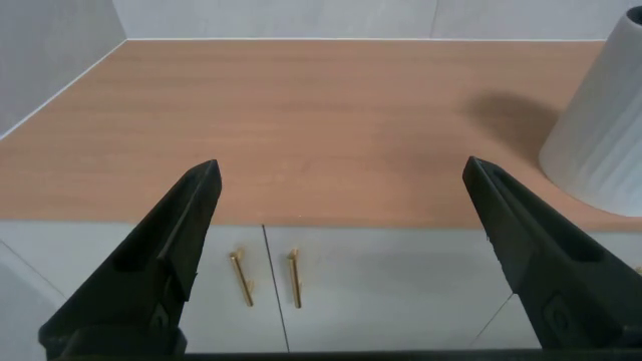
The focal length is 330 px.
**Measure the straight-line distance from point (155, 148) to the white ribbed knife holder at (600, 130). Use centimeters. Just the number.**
59.5

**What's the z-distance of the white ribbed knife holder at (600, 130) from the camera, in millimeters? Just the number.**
375

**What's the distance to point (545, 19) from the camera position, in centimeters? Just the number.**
80.8

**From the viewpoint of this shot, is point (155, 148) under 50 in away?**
Yes.

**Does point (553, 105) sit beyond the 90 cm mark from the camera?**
No.

